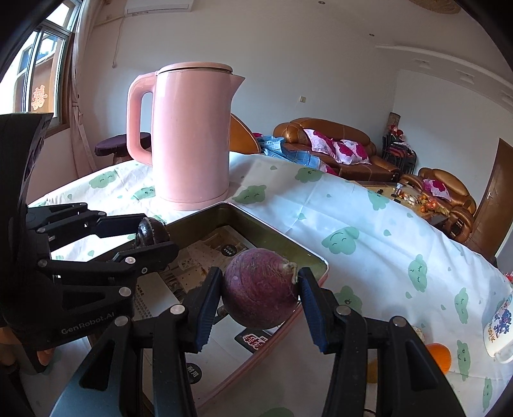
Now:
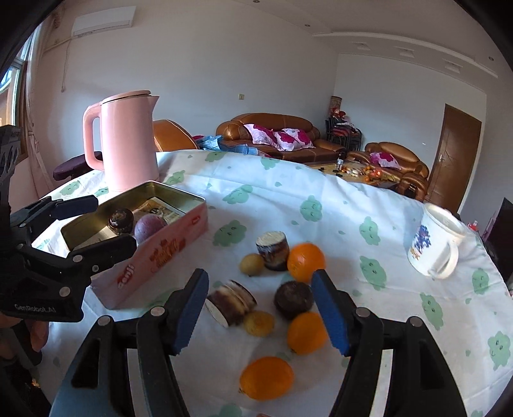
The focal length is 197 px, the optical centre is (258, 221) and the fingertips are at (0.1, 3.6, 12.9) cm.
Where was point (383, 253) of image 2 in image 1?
[469, 334]
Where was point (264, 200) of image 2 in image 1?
[373, 254]
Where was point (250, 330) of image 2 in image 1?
out of view
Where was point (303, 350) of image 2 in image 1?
out of view
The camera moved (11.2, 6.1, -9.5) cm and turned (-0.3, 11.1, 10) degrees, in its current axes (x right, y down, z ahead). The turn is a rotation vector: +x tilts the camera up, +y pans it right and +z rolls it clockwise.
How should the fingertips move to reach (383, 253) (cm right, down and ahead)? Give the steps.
Match in image 1: (469, 334)
Lens distortion: too large to triangulate
Estimated depth: about 27.9 cm
Right of the camera: about 20.8 cm
Down from the camera: about 5.4 cm
From the fingertips = (right, down, depth) - fingertips = (20.8, 5.4, 27.9) - (0.1, 3.6, 12.9) = (20.7, 1.8, 15.0) cm
Between the fingers? no
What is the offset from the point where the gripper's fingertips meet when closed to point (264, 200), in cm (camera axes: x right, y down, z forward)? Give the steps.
Match in image 1: (373, 254)
Lens distortion: too large to triangulate
Estimated depth: about 37.4 cm
Right of the camera = (x - centre x) * depth / focal length = (264 - 258) * 37.4 / 197 = 1.1 cm
Down from the camera = (y - centre y) * depth / focal length = (200 - 221) * 37.4 / 197 = -4.0 cm
From the fingertips = (right, down, depth) - fingertips = (1.1, -4.0, 37.4) - (0.1, 3.6, 12.9) = (1.0, -7.6, 24.5) cm
Between the fingers? no
